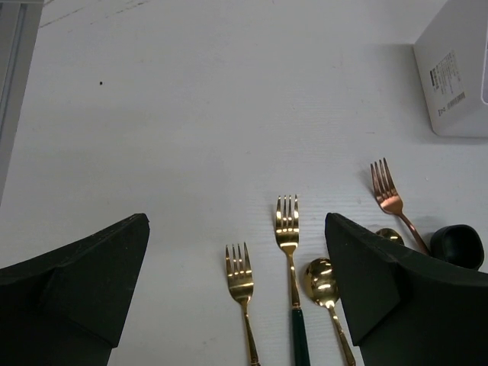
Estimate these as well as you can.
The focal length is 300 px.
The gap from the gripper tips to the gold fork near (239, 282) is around 153 millimetres.
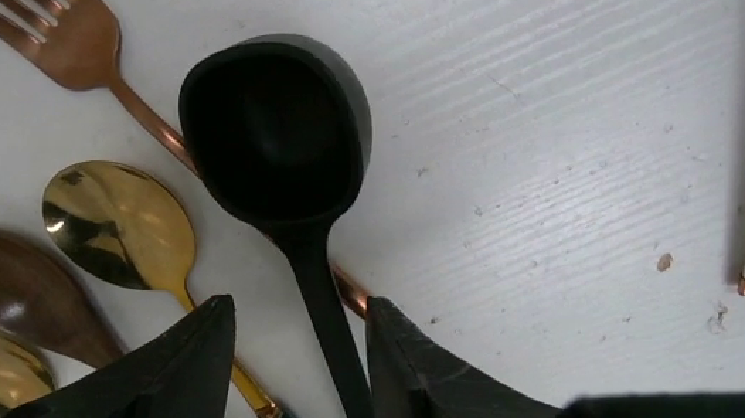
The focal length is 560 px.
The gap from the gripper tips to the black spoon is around 48 millimetres.
